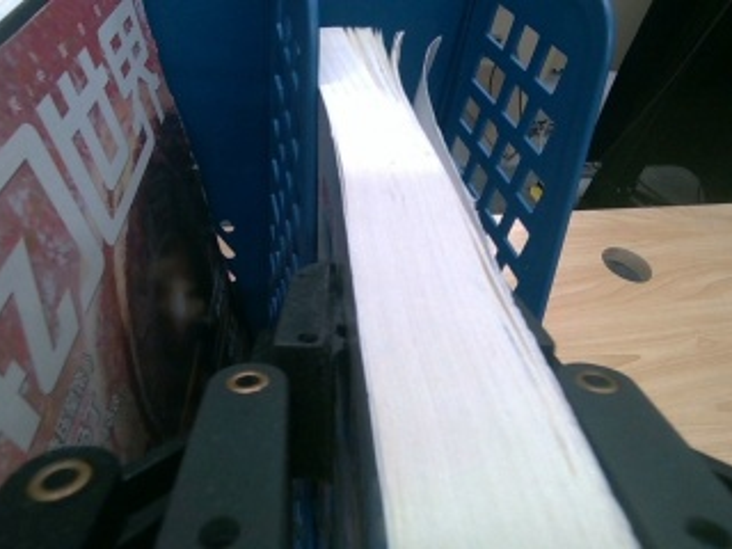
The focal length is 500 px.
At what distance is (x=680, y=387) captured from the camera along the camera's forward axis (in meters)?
0.408

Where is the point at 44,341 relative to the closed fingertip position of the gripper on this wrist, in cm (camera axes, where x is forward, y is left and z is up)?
(-1.8, 6.8, -0.7)

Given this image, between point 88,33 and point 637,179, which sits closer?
point 88,33

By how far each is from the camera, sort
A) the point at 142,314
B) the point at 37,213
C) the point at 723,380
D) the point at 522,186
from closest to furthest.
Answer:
the point at 37,213 < the point at 142,314 < the point at 522,186 < the point at 723,380

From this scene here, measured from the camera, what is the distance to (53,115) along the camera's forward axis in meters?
0.105

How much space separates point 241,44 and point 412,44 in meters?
0.071

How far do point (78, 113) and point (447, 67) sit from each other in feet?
0.508

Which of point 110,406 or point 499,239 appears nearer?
point 110,406

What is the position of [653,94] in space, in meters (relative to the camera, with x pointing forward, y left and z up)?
(1.386, -0.781, 0.490)

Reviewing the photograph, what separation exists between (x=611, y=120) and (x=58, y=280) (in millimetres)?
1663

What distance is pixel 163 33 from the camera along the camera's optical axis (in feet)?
0.582

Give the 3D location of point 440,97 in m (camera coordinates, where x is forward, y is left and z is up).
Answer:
(0.225, -0.033, 0.080)

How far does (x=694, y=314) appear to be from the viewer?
0.473 metres

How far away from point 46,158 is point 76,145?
14 millimetres

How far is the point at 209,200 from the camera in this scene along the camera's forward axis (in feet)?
0.773

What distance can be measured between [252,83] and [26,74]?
0.113 metres

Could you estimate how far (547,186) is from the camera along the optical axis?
169mm

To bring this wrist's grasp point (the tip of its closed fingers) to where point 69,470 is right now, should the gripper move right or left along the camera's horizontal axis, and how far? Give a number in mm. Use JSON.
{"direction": "left", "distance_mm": 40}

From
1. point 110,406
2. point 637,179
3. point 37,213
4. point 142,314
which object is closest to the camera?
point 37,213

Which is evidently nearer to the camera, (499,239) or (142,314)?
(142,314)

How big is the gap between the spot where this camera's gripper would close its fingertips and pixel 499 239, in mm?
101

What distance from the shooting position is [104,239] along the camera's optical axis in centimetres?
12.3

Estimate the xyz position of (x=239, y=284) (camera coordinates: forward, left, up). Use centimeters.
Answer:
(28.0, 7.3, -0.6)

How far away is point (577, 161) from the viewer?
0.155m

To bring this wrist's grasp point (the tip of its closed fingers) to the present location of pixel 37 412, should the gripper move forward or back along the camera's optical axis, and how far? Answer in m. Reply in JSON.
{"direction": "back", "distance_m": 0.022}

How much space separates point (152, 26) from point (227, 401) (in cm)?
16.4

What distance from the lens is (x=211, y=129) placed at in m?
0.209
